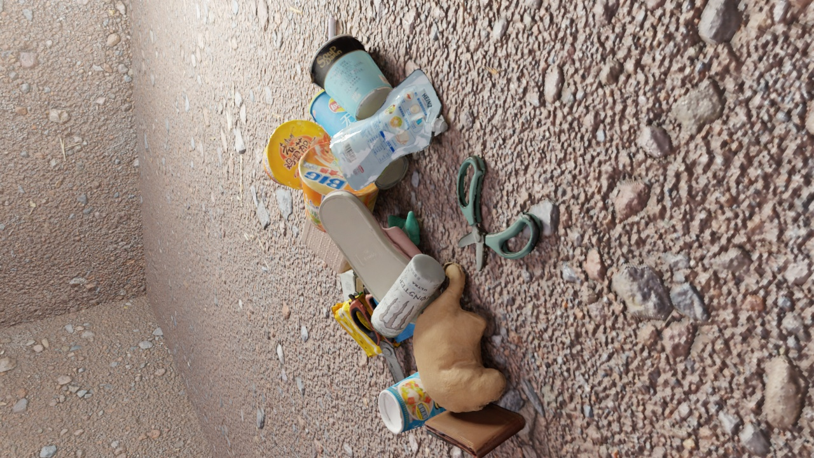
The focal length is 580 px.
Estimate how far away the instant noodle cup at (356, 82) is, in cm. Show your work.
Edges: (319, 47), (383, 103)
True size ≈ 14.0 cm
Size in pixels = sqrt((383 - 319)^2 + (103 - 47)^2) = 85 px
Depth = focal length * true size / size in pixels = 580 * 14.0 / 85 = 95.5 cm
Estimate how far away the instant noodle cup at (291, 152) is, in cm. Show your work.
Edges: (309, 120), (275, 181)
True size ≈ 14.2 cm
Size in pixels = sqrt((309 - 275)^2 + (181 - 120)^2) = 70 px
Depth = focal length * true size / size in pixels = 580 * 14.2 / 70 = 117.7 cm
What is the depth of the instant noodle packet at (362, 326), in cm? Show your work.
Edges: (346, 301), (380, 353)
True size ≈ 12.0 cm
Size in pixels = sqrt((380 - 346)^2 + (353 - 301)^2) = 62 px
Depth = focal length * true size / size in pixels = 580 * 12.0 / 62 = 112.3 cm
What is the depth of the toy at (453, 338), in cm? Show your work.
Edges: (446, 263), (493, 402)
True size ≈ 22.5 cm
Size in pixels = sqrt((493 - 446)^2 + (402 - 263)^2) = 147 px
Depth = focal length * true size / size in pixels = 580 * 22.5 / 147 = 88.8 cm
